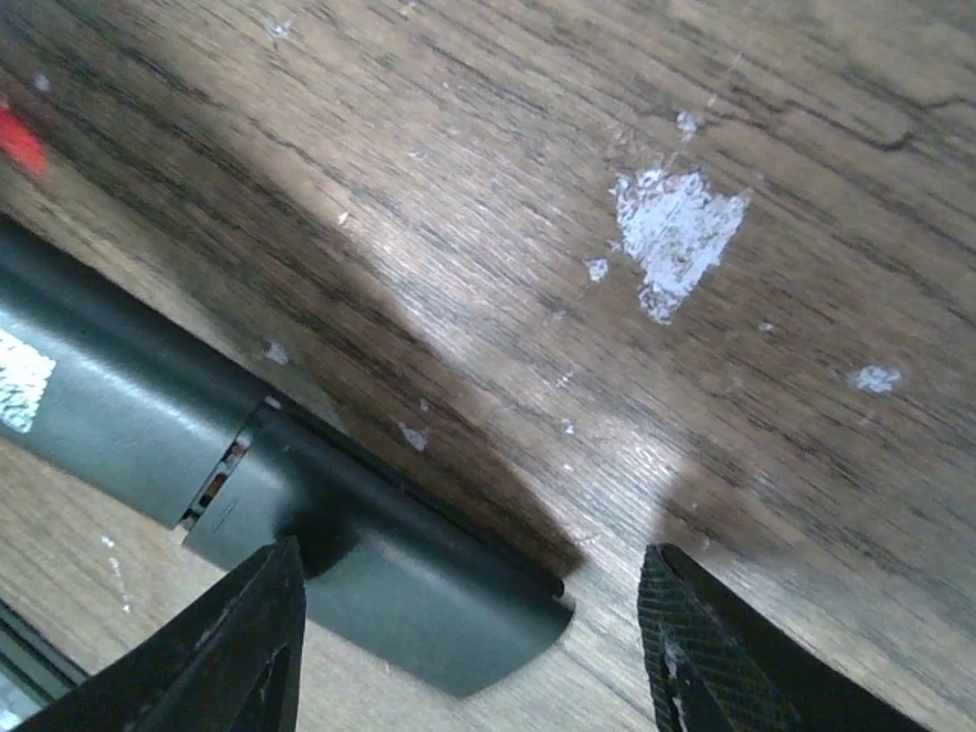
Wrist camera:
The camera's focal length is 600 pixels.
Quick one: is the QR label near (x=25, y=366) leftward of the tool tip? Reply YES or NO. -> YES.
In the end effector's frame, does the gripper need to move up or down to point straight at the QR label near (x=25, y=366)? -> Up.
